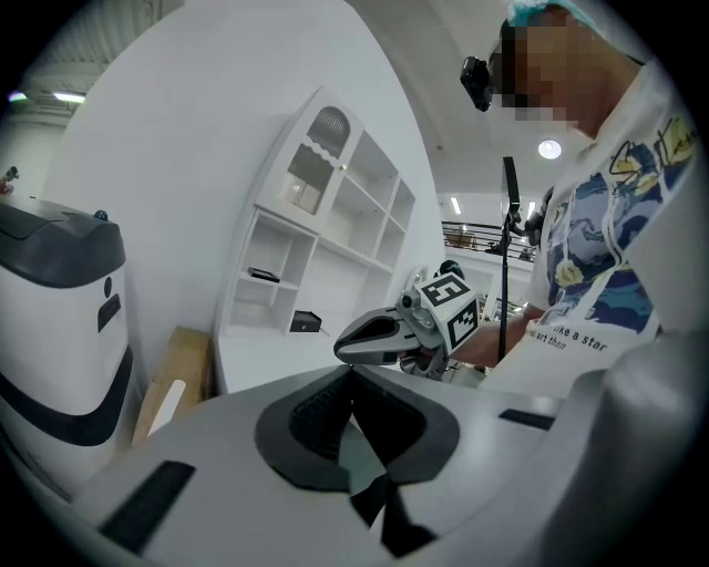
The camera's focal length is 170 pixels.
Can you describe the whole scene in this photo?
A person in a printed white shirt and a light blue hair cover stands at the right, near a hand-held gripper with black-and-white square markers. Behind is a white wall with a white shelving cabinet that is mostly empty, and a white and dark grey machine stands at the left beside a brown cardboard box. The dark jaws of the camera's own gripper are in the foreground.
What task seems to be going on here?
A person seems to be operating or demonstrating with hand-held grippers, perhaps to record data for a robot.
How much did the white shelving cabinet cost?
The photo can't show what the cabinet cost.
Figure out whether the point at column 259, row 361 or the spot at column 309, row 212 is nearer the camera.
The point at column 259, row 361
